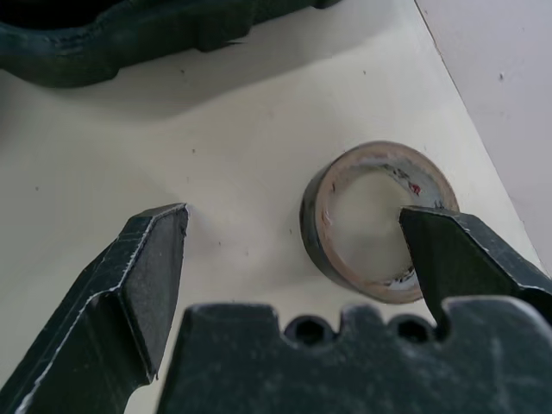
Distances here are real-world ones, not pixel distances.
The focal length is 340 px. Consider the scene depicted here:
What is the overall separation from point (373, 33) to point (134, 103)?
94mm

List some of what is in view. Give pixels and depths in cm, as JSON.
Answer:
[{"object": "small tape roll", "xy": [379, 221], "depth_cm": 11.6}]

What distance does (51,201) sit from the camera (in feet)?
0.325

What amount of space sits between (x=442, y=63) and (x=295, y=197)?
86 millimetres

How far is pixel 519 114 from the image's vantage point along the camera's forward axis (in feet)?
0.474

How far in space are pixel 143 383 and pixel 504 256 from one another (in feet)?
0.252

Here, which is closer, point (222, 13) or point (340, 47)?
point (222, 13)

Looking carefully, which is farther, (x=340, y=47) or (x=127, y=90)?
(x=340, y=47)

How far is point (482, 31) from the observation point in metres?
0.146

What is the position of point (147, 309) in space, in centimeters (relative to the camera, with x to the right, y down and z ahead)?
(-2.6, 2.1, 6.8)

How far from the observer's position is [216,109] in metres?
0.115

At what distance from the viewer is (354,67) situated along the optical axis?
0.130 meters

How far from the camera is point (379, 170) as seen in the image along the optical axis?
0.119m

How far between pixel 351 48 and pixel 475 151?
64 mm

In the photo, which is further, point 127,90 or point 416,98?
point 416,98

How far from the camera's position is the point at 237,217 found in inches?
4.38

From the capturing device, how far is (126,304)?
6.1 centimetres

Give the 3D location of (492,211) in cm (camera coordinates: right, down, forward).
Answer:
(8.6, 0.3, 13.5)
